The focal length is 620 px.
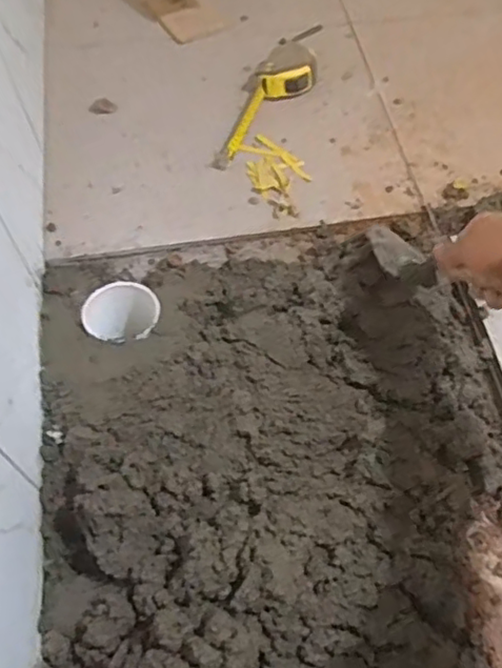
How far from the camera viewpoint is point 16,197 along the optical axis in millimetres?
755

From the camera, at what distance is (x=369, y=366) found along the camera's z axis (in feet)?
2.289

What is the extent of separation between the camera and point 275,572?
524mm

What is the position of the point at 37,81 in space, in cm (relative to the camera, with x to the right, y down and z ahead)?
(-30.7, -36.5, 97.8)

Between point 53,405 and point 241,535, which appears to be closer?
point 241,535

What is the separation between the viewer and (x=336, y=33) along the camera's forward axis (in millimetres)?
1104

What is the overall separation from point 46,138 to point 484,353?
676 millimetres

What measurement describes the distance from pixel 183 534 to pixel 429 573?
0.779ft

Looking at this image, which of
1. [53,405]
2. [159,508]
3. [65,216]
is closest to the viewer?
[159,508]

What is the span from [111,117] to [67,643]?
2.371ft

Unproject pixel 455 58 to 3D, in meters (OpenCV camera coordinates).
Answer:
(0.349, -0.465, 1.063)

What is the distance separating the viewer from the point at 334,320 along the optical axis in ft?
2.336

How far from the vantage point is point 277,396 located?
2.252ft

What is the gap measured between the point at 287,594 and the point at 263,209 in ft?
1.705

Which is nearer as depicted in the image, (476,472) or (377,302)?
(476,472)

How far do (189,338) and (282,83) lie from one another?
46.4cm

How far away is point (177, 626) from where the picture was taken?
0.519 meters

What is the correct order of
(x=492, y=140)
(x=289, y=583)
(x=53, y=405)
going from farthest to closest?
(x=492, y=140) > (x=53, y=405) > (x=289, y=583)

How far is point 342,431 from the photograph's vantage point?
2.151 ft

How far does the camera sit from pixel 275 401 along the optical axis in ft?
2.237

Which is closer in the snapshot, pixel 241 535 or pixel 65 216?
pixel 241 535

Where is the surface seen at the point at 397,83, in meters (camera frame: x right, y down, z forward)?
(0.240, -0.403, 1.021)

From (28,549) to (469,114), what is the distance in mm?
877
